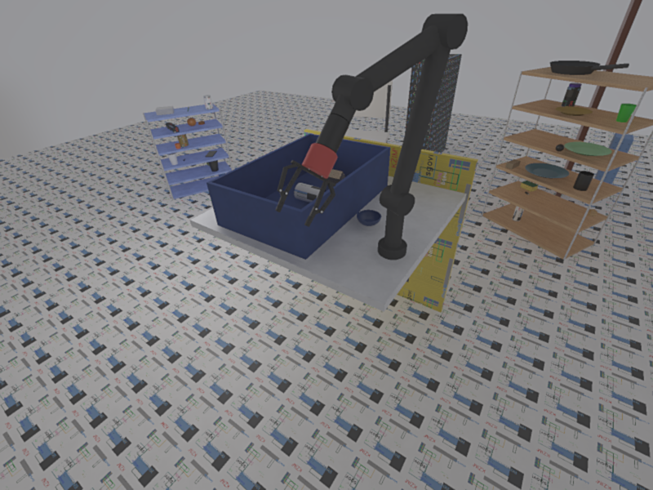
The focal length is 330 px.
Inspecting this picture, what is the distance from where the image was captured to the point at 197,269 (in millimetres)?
2112

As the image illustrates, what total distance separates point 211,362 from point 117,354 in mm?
471

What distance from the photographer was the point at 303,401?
4.535ft

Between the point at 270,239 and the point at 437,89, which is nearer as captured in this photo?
the point at 437,89

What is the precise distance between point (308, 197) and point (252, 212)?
293 mm

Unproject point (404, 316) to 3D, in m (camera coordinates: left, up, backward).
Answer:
(-0.406, -0.372, -1.740)

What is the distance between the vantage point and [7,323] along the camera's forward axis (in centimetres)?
179.1

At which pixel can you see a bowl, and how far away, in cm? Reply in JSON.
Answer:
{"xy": [369, 217], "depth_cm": 121.7}

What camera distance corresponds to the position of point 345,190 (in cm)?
112.5

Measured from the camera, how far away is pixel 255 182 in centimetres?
130.8

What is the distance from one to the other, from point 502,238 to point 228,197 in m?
1.937

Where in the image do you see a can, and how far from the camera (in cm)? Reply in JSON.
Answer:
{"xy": [306, 192], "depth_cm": 129.3}

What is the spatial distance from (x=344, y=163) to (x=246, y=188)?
0.465 metres

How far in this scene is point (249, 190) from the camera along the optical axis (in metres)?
1.291

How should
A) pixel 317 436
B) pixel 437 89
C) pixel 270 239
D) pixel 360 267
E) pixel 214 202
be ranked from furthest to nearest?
pixel 317 436 → pixel 214 202 → pixel 270 239 → pixel 360 267 → pixel 437 89

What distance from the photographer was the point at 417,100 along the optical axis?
0.812 meters

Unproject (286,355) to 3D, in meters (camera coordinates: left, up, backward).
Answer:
(0.190, -0.519, -1.567)

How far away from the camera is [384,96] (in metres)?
2.640

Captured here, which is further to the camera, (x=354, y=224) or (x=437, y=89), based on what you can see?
(x=354, y=224)
